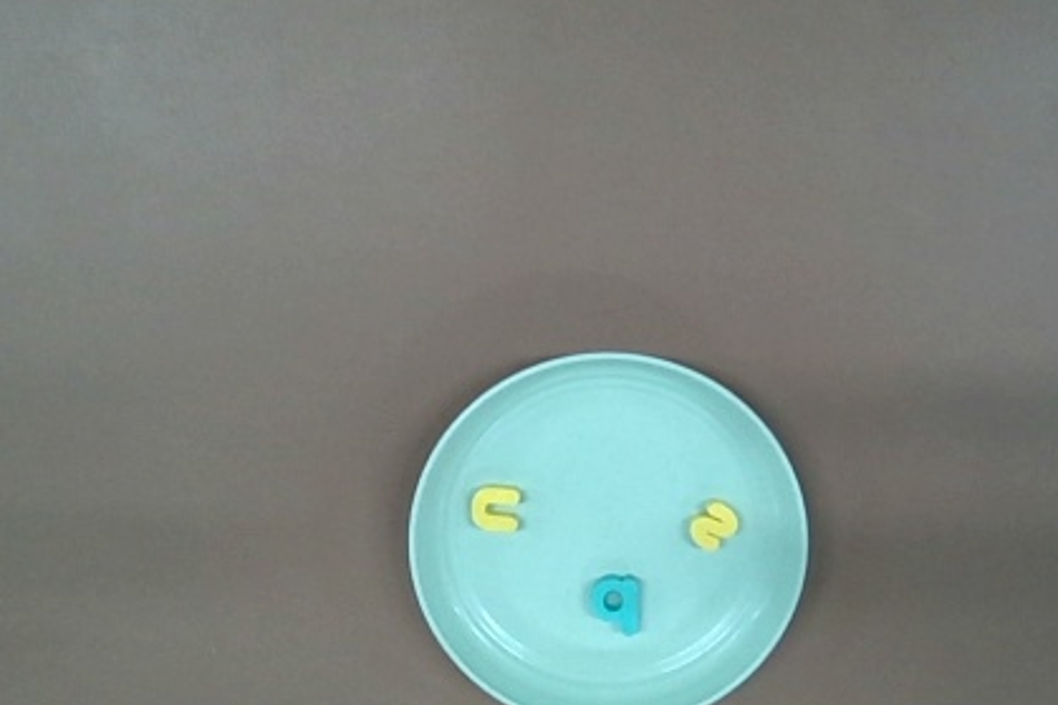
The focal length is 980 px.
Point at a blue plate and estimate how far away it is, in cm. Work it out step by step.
Pixel: (607, 536)
Edge pixels: (410, 542), (806, 542)
Size in the image = 806 - 410 = 396 px
Real size ≈ 19.8 cm
Depth = focal length · real size / size in the image = 980 · 19.8 / 396 = 49.0 cm
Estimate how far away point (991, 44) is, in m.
0.46
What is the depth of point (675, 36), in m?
0.46
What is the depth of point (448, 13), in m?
0.46
